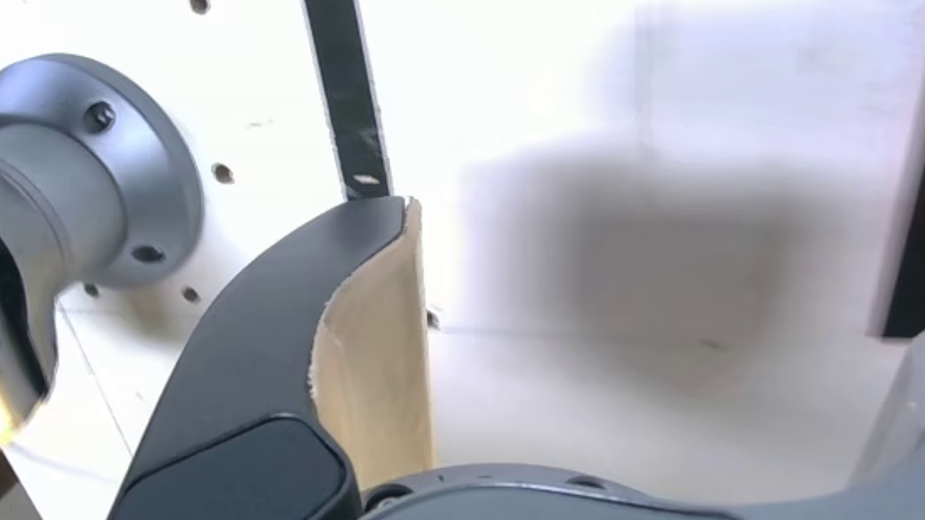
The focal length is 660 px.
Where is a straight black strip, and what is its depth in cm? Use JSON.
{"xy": [335, 21], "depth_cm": 22.9}
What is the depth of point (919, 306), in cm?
22.1
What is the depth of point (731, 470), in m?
0.276
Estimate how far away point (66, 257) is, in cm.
24.5
